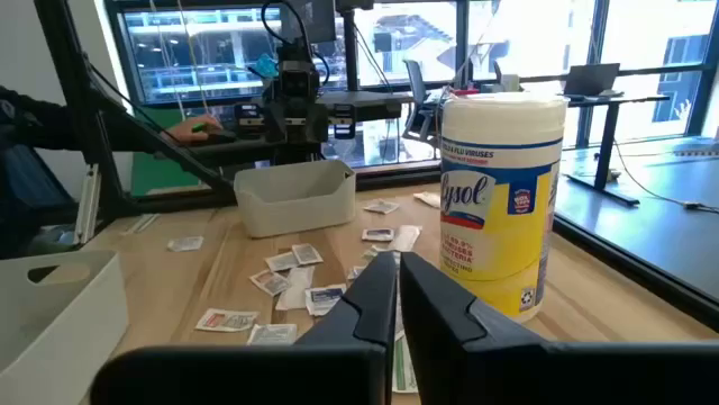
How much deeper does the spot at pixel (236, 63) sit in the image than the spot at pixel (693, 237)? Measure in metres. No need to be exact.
0.9
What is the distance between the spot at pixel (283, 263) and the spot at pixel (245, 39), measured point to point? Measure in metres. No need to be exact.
3.2
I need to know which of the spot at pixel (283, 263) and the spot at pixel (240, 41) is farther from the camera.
spot at pixel (240, 41)
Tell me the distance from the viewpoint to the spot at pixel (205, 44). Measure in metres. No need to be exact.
3.1
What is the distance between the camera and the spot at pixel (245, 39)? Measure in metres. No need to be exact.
3.2
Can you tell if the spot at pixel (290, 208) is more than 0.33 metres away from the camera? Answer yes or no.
yes
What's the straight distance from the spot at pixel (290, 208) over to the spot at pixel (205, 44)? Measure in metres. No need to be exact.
3.2
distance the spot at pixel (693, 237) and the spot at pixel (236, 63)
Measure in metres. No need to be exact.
3.7
